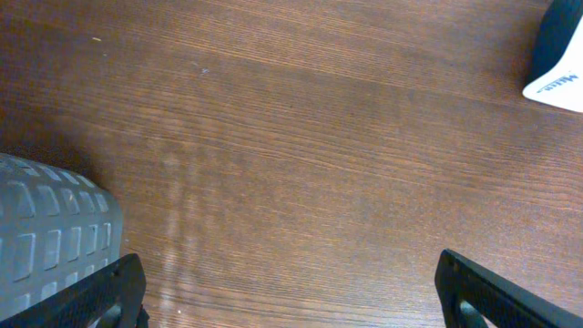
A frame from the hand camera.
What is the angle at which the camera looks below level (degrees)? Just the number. 83
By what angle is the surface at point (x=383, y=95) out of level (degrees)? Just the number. 0
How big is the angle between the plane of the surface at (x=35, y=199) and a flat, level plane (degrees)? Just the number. 83
